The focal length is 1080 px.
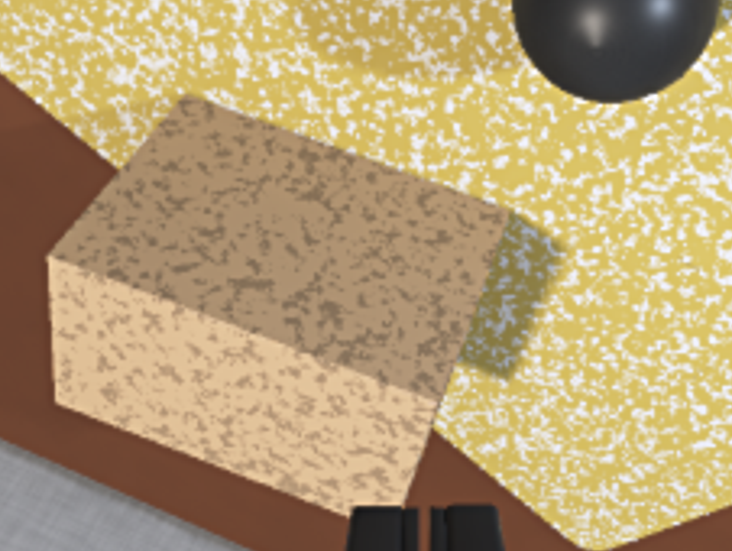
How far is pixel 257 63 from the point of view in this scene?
1.267 feet

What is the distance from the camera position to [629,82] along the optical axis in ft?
0.92

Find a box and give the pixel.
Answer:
(270, 306)

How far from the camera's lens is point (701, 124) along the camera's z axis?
13.48 inches

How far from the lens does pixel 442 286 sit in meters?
0.36

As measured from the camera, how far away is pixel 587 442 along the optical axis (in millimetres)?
461

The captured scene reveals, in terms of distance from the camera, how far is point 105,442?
0.59 meters
